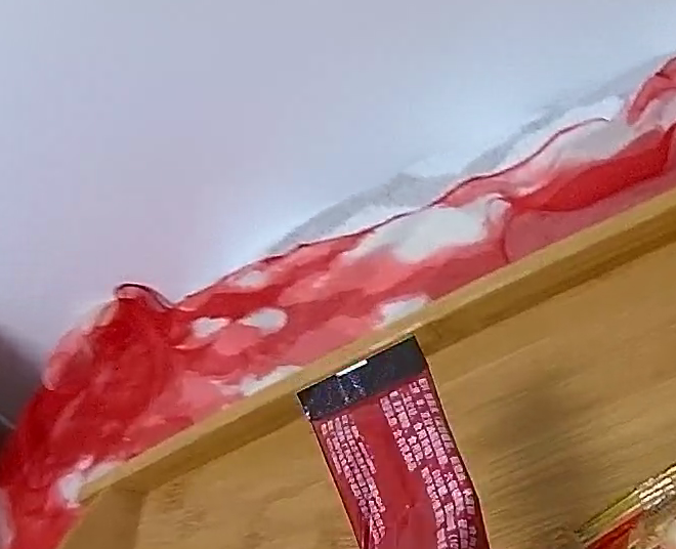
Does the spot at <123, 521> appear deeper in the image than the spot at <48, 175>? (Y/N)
N

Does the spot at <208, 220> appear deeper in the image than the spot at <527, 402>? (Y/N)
Y

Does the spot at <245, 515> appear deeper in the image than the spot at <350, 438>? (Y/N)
Y

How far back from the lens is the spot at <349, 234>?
20.1 inches

